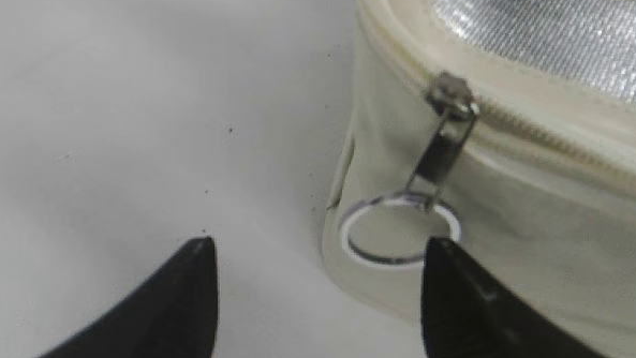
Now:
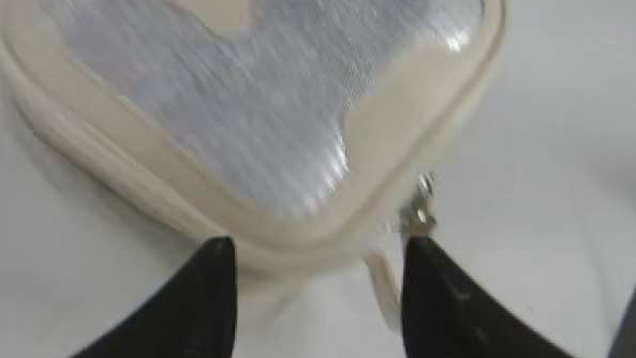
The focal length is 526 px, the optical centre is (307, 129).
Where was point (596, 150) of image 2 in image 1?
out of view
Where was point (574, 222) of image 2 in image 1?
out of view
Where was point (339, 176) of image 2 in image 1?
out of view
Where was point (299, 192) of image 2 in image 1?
out of view
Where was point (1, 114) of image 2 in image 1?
[221, 172]
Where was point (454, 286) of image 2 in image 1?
on the gripper
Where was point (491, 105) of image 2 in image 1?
out of view
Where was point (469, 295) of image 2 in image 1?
on the gripper
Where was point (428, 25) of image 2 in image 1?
out of view
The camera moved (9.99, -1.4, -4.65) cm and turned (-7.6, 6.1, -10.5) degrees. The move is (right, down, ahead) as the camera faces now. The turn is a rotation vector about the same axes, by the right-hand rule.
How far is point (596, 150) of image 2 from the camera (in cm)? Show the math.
Same point in image 1: out of view, so can't triangulate
Estimated depth ~ 37.5 cm
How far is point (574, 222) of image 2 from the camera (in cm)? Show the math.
Same point in image 1: out of view, so can't triangulate
Estimated depth ~ 34.3 cm
